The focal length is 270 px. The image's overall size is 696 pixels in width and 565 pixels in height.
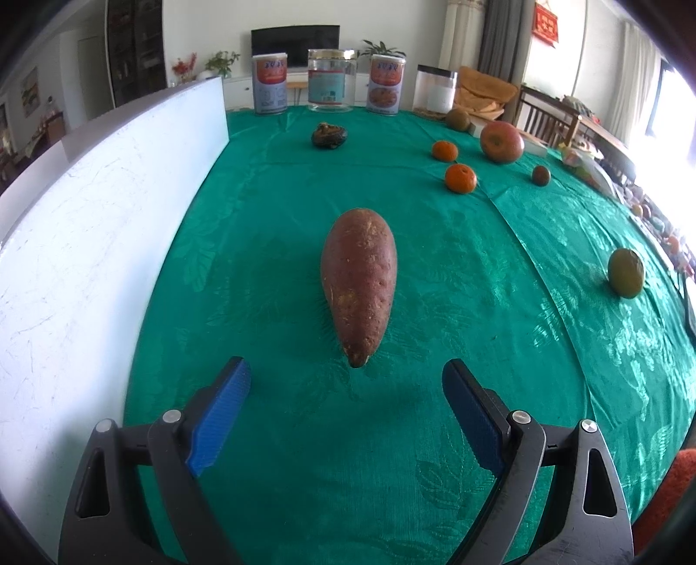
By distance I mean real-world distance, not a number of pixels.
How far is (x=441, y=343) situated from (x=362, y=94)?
1.706 feet

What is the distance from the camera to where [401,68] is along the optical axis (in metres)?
0.35

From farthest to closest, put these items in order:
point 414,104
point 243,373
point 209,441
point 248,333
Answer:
point 414,104 → point 248,333 → point 243,373 → point 209,441

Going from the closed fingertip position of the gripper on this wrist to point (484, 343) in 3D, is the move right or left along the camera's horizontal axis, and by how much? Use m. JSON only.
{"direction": "right", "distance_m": 0.078}

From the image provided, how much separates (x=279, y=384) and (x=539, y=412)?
0.449 feet

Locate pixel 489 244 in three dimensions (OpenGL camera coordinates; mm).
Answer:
(115, 34, -189)

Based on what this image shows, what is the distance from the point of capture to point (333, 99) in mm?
392

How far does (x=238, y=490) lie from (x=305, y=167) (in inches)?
10.41

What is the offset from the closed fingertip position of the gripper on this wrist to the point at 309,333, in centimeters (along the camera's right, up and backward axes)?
(-1.7, 1.2, -0.2)

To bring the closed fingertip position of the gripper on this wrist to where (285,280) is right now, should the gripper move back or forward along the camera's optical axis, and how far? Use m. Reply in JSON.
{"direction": "forward", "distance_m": 0.023}

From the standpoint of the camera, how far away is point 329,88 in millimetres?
377

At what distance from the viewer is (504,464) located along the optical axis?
2.08 inches

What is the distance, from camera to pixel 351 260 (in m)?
0.12

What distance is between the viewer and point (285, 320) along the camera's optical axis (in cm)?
13.6

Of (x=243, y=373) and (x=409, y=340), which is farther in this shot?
(x=409, y=340)

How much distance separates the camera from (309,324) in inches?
5.36

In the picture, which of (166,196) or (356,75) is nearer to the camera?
(166,196)

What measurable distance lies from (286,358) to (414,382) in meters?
0.06

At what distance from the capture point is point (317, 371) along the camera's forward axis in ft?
0.39

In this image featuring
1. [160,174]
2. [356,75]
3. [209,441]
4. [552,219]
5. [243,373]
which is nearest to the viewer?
[209,441]

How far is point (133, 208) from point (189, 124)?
12.1cm

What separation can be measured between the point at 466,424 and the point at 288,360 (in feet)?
0.28

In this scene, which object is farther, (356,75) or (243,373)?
(356,75)

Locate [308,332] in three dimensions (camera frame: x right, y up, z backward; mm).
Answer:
(-18, -23, -133)

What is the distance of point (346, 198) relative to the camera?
0.700ft

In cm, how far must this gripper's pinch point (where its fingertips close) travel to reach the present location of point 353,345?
2.6

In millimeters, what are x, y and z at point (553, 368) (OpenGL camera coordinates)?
(127, -50, -121)
